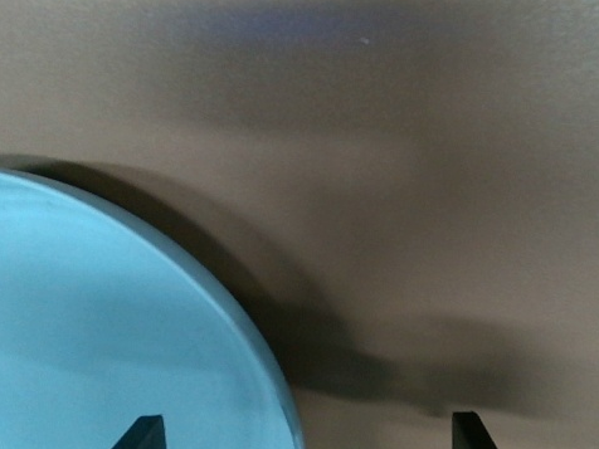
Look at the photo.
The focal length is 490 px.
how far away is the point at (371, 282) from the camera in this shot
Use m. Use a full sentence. The point at (371, 282) sits 0.155 m from the camera.
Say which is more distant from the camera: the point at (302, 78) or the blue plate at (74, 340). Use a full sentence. Checking the point at (302, 78) against the blue plate at (74, 340), the farther from the camera turns out to be the blue plate at (74, 340).
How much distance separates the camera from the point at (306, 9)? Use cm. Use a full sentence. The point at (306, 9) lies at roughly 13.0 cm from the camera.
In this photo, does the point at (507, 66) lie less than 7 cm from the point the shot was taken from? nope
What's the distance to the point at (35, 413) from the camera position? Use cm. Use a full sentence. From the viewpoint of this photo, the point at (35, 413) is 22.1 cm away.
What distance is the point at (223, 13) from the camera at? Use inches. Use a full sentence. From where the picture was taken, the point at (223, 13) is about 5.4 in away.
